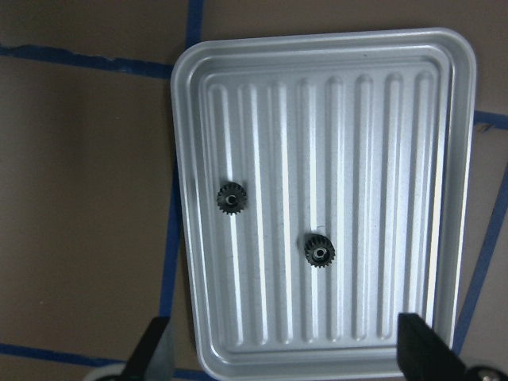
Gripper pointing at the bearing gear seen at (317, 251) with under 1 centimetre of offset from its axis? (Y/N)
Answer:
N.
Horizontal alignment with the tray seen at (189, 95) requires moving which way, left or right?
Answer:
Compared with the jaws, the tray seen at (189, 95) is off to the left.
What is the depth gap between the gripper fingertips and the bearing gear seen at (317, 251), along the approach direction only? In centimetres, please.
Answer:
The approach depth from the fingertips to the bearing gear seen at (317, 251) is about 11.4 centimetres.
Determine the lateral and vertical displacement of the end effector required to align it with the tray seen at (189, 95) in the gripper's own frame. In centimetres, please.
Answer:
The alignment correction needed for the tray seen at (189, 95) in the tool frame is 5.8 centimetres to the left and 11.2 centimetres up.
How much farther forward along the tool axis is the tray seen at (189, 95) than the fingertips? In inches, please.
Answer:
The fingertips would come level with the tray seen at (189, 95) after a forward move of 4.2 inches.
